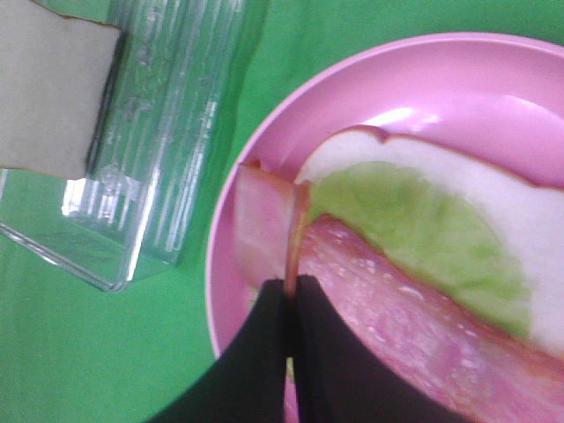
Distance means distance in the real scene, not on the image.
Compute the norm of the vector from the spot at x=375, y=300 to the spot at x=53, y=305.
0.256 m.
Pick the farther one: the spot at x=458, y=246 or the spot at x=174, y=257.
The spot at x=174, y=257.
How far does the spot at x=361, y=266 lie from the point of view of this shot?
0.187 m.
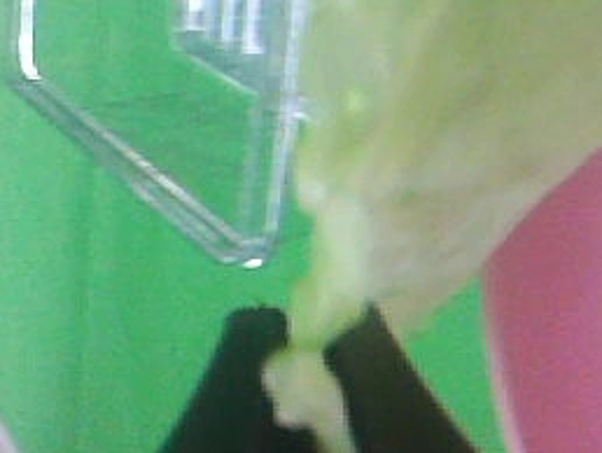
Compute the norm of the vector from the spot at x=477, y=47 to the spot at x=341, y=344.
0.032 m.
Pick the farther one: the spot at x=537, y=80 or the spot at x=40, y=22.
The spot at x=40, y=22.
How far does the spot at x=341, y=344 lie from the point of view of this shot?
0.108 m.
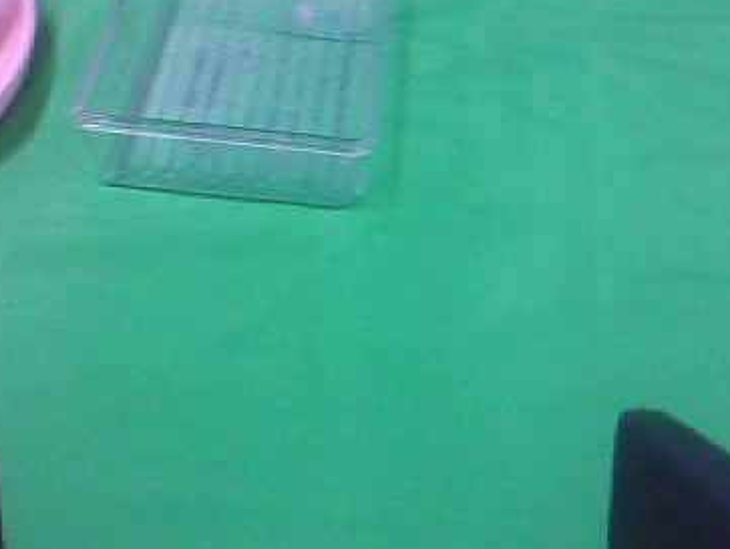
Compute the norm of the vector from the spot at x=324, y=9 to the spot at x=574, y=119.
0.147 m.
Pick the farther one: the spot at x=83, y=318 or the spot at x=324, y=9.
The spot at x=324, y=9.
How far does the spot at x=171, y=208 lie from the point of view of this shot?
0.450 m.
